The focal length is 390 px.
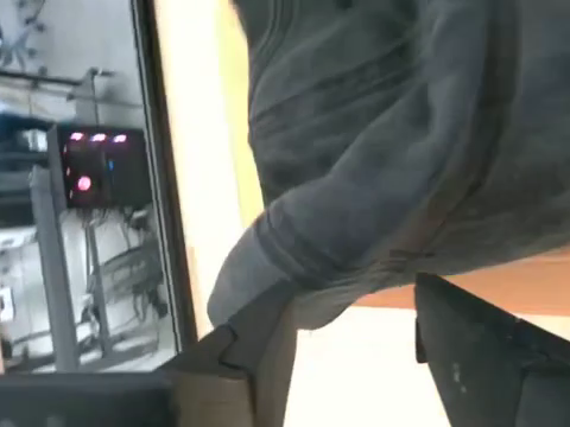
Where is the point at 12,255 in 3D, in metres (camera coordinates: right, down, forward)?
(-1.784, 0.278, 2.659)

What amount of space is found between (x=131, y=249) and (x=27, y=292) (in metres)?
0.698

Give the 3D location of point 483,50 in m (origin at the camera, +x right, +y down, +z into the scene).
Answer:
(0.053, -0.044, 0.099)

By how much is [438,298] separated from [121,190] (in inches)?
104.47

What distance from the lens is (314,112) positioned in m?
0.141

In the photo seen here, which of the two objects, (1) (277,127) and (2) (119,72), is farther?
(2) (119,72)

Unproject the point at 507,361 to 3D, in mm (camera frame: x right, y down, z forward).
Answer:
(36, 24, 59)

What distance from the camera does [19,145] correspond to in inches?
118.32

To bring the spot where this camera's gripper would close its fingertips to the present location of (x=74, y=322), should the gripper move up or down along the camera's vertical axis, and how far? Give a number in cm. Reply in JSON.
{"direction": "down", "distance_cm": 66.4}

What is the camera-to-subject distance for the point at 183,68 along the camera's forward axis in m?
0.389

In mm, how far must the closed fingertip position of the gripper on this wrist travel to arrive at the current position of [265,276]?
25

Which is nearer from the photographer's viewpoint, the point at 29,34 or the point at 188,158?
the point at 188,158

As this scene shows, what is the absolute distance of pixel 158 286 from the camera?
9.098ft

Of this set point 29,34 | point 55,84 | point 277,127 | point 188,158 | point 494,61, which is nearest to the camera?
point 494,61

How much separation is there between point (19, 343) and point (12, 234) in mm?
716

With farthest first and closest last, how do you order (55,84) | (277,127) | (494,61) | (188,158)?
(55,84)
(188,158)
(277,127)
(494,61)

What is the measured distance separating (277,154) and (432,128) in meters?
0.064

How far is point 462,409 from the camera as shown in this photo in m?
0.075

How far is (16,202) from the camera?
106.05 inches

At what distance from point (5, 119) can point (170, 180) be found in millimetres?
3387

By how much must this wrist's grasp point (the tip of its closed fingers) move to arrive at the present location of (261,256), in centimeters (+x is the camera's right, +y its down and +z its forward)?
(-2.6, -0.8, 0.4)

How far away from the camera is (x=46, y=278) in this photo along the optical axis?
245.1 cm

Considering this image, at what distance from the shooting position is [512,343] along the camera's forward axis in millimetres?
61

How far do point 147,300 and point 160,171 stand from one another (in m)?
2.552

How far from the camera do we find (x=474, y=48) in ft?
0.325

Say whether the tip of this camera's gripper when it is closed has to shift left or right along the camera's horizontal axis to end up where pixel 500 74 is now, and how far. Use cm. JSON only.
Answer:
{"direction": "right", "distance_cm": 3.9}

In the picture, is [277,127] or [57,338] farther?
[57,338]
